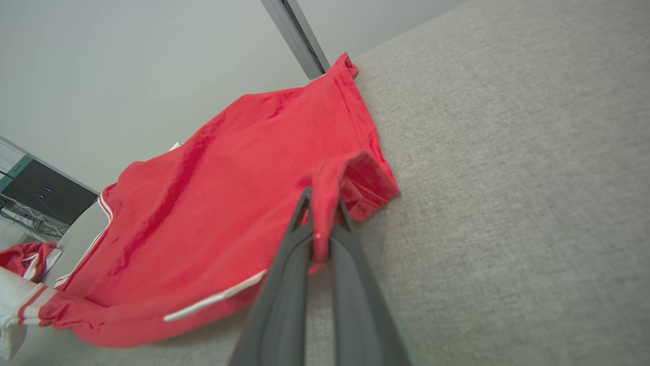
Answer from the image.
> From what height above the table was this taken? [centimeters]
12.9cm
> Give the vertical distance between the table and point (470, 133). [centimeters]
0.0cm
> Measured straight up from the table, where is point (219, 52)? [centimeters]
2.4cm
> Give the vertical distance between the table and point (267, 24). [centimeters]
2.0cm
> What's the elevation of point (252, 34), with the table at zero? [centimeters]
1.9cm
